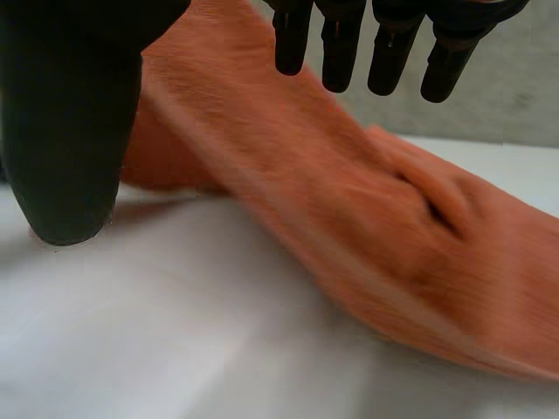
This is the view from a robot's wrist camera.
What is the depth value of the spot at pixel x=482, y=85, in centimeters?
Around 57.6 cm.
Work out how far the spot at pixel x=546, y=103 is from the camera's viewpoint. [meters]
Estimated at 0.542 m.
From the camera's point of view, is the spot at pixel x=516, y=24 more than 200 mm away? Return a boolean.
True
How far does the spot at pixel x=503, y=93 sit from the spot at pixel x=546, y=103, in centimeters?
It comes to 6.2 cm.
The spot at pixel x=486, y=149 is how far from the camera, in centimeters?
It's roughly 56.7 cm from the lens.
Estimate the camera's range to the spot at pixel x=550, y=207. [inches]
Depth: 14.0 in.
